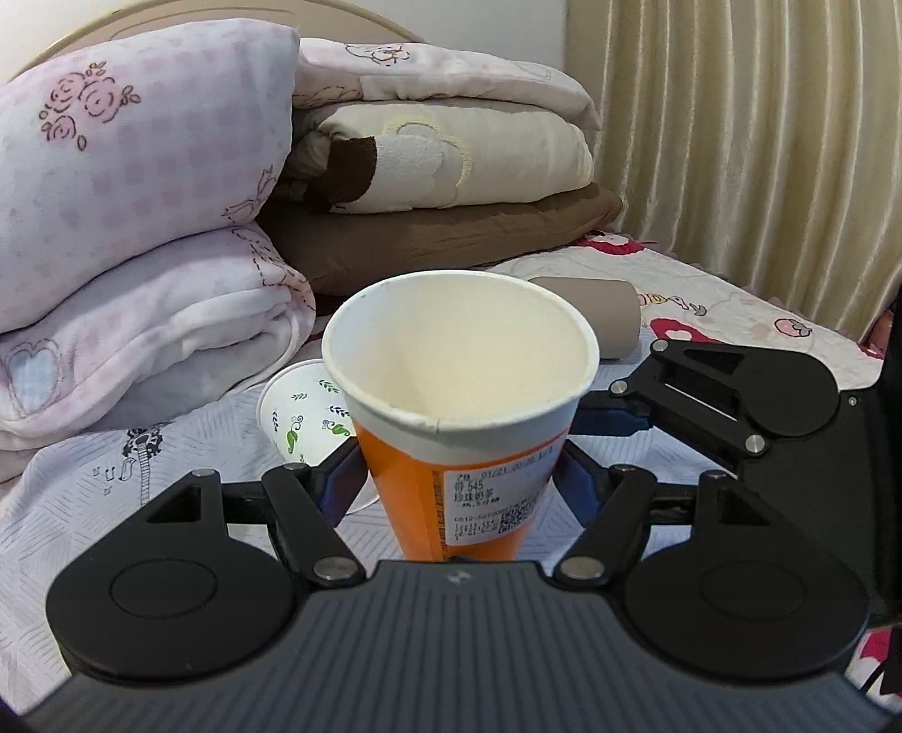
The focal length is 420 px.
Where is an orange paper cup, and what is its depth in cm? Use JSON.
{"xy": [460, 451], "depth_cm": 9.7}
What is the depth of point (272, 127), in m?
0.30
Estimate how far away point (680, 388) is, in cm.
15.4
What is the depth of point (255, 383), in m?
0.34
